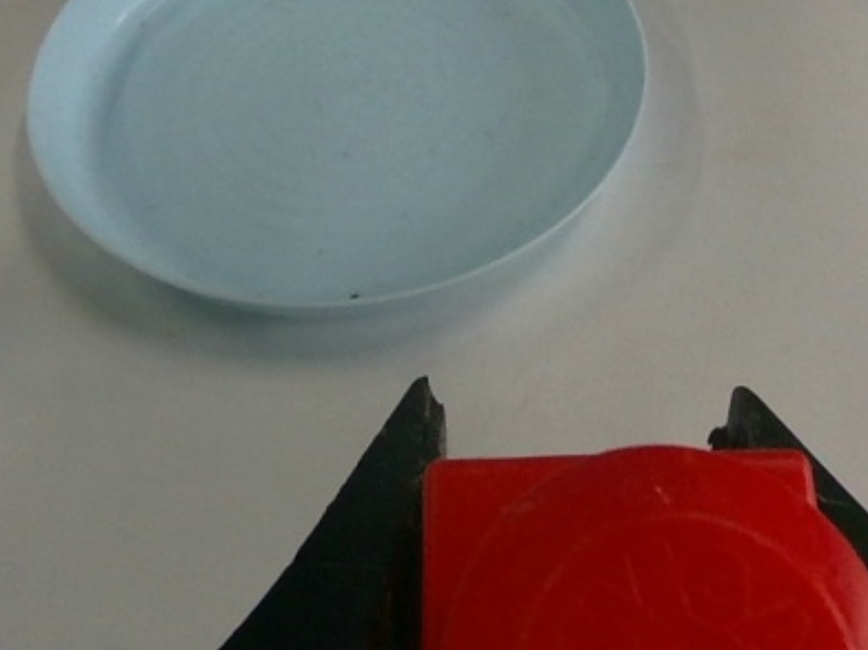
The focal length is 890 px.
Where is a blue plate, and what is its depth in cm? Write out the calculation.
Location: (338, 92)
Opposite edges: (27, 138), (647, 53)
Apparent size = sqrt((647 - 27)^2 + (138 - 53)^2) = 626 px
Physical size: about 18.3 cm
Depth = focal length * physical size / apparent size = 890 * 18.3 / 626 = 26.0 cm
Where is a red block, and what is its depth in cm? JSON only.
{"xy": [649, 593], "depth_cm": 6.0}
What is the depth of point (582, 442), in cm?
21.7
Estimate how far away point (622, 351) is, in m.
0.233
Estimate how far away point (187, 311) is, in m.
0.236
